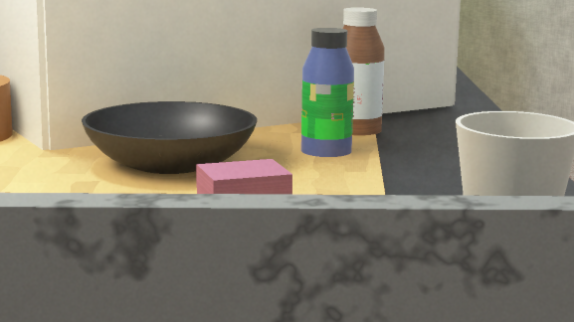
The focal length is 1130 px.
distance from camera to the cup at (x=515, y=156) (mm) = 699
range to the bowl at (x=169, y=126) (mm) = 962
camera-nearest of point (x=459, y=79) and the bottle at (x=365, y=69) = bottle at (x=365, y=69)
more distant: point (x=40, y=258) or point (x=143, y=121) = point (x=143, y=121)
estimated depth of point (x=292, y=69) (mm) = 1049
